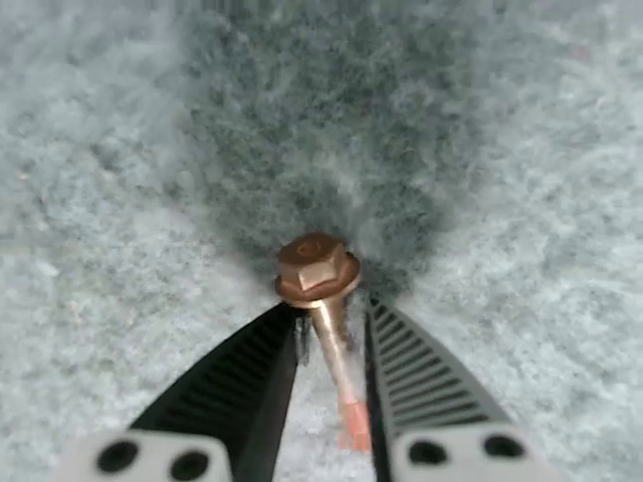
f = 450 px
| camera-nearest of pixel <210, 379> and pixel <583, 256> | pixel <210, 379> |
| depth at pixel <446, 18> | 4 inches |
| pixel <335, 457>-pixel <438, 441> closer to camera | pixel <438, 441> |
